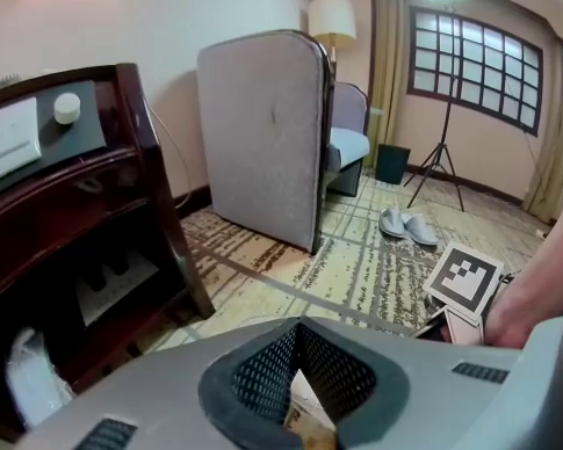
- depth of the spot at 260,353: 3 inches.
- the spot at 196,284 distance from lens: 13 inches.
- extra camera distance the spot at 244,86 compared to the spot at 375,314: 3 inches.
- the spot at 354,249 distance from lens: 23 inches.
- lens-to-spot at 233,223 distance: 30 inches.
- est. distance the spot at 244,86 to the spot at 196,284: 21 inches.
